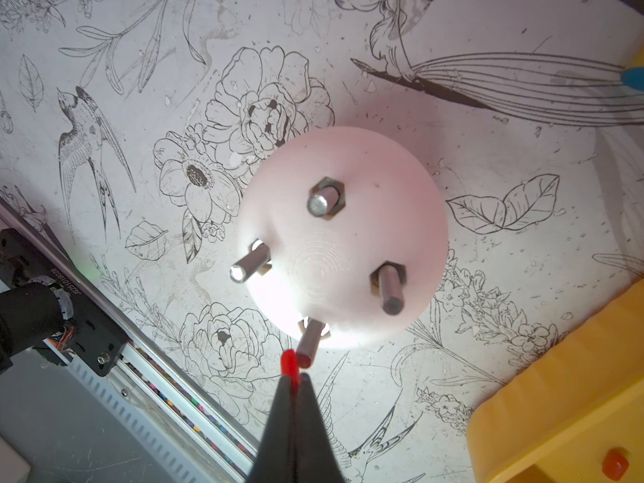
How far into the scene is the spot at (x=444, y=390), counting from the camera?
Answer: 245 mm
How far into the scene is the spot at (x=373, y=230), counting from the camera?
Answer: 111 mm
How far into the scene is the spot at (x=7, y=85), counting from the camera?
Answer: 249 mm
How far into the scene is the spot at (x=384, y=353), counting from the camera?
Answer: 246 mm
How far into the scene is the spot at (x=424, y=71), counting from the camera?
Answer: 193 mm
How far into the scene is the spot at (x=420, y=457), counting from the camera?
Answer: 264 mm
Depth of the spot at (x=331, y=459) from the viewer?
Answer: 64 mm
